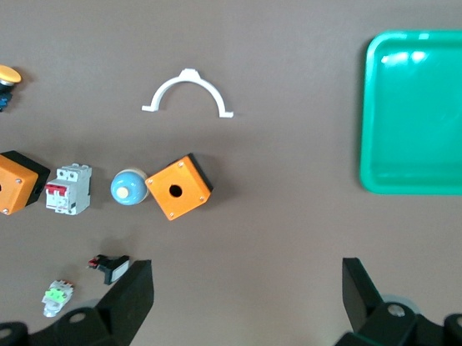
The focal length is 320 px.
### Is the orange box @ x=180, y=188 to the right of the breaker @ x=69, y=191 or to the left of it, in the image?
right

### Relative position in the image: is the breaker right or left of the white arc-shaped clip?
left

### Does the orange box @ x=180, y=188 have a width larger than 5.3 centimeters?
yes

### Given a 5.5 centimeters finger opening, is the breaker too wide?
yes

